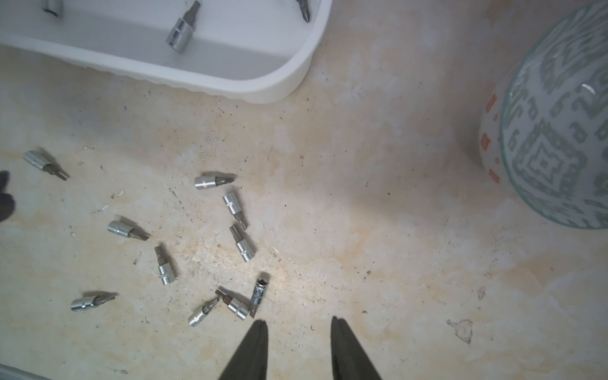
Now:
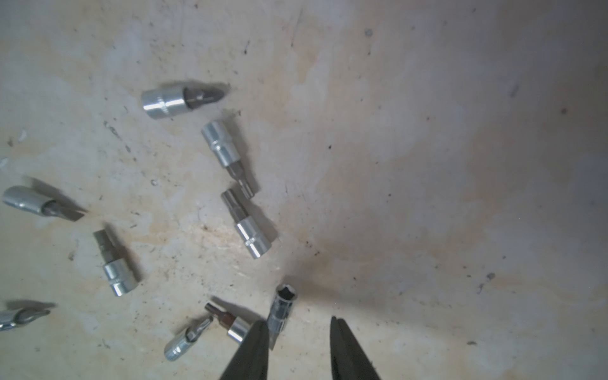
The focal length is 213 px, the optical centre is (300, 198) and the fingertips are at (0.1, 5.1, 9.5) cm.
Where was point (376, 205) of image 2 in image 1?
[309, 234]
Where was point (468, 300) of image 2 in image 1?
[359, 286]
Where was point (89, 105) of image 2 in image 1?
[162, 180]
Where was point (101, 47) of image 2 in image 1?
[174, 154]
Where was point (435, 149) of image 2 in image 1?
[335, 208]
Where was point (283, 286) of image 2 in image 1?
[261, 279]
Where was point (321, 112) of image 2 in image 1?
[281, 189]
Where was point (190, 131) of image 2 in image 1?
[215, 195]
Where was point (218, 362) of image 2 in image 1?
[220, 330]
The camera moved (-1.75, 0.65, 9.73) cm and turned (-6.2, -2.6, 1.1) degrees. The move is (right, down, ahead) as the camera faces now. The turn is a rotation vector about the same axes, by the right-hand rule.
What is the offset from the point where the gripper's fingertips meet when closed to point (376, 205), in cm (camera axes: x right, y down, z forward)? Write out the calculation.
Same point in image 1: (309, 234)
Lens distortion: small
With the camera's turn undone = (309, 234) rotated by (6.2, 2.6, -1.1) degrees = (319, 210)
Parallax in x = 319 - 376 = -57 px
Pixels from centre = 319 - 300 = 19 px
Depth = (focal length × move right - pixels from centre × move ahead) / parallax = (213 × (-1.75) - 19 × 9.73) / (-57) = (-372.75 - 184.87) / (-57) = -557.62 / (-57) = 9.8 cm
Right of the camera = (x - centre x) × depth / focal length = (376 - 300) × 9.8 / 213 = 3.5 cm
Down from the camera = (y - centre y) × depth / focal length = (205 - 198) × 9.8 / 213 = 0.3 cm
Offset = (right, down, depth) - fingertips = (3.5, 0.3, 9.8) - (0.1, 5.1, 9.5) = (3.4, -4.8, 0.3) cm
Is that point where the fingertips would close? no
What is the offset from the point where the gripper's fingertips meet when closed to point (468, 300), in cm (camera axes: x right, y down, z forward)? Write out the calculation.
Same point in image 1: (359, 286)
Lens distortion: small
With the camera's turn undone = (359, 286) rotated by (6.2, 2.6, -1.1) degrees = (369, 260)
Parallax in x = 369 - 468 = -99 px
Pixels from centre = 369 - 300 = 69 px
Depth = (focal length × move right - pixels from centre × move ahead) / parallax = (213 × (-1.75) - 69 × 9.73) / (-99) = (-372.75 - 671.37) / (-99) = -1044.12 / (-99) = 10.5 cm
Right of the camera ≈ 8.3 cm
Down from the camera ≈ 4.7 cm
Offset = (right, down, depth) - fingertips = (8.3, 4.7, 10.5) - (0.1, 5.1, 9.5) = (8.2, -0.4, 1.0) cm
Is that point where the fingertips would close? no
